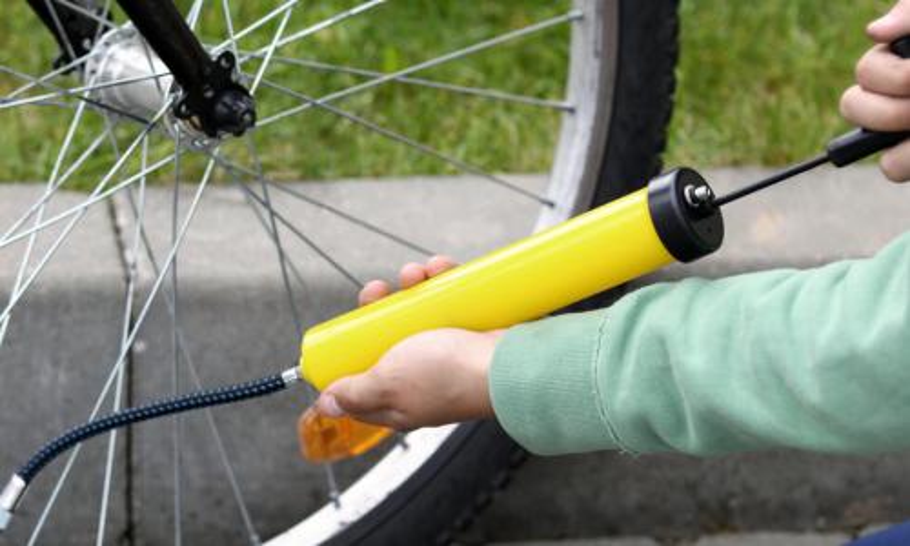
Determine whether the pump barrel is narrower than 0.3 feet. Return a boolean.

true

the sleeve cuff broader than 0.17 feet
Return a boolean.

true

